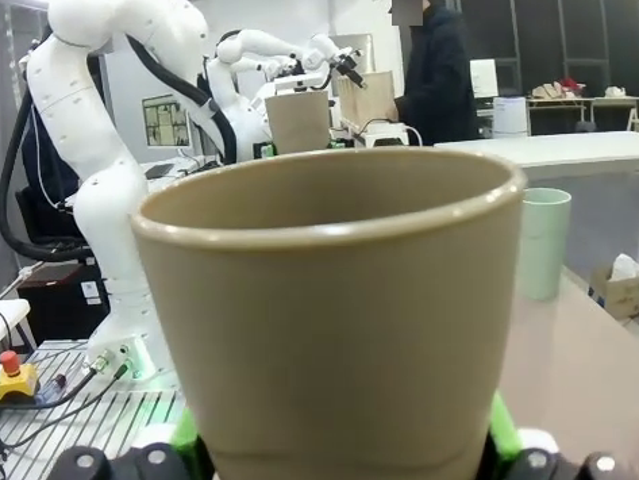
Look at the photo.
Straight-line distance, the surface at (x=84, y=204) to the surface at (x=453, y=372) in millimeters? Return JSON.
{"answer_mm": 755}
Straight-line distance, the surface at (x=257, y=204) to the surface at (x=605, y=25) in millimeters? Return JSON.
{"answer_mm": 7327}
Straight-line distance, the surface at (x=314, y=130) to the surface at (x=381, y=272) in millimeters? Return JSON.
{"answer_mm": 563}
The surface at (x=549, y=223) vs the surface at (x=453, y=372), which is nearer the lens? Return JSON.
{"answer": "surface at (x=453, y=372)"}
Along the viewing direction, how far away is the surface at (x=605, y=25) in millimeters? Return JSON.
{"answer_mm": 5451}
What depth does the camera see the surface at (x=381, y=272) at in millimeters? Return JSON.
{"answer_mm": 61}
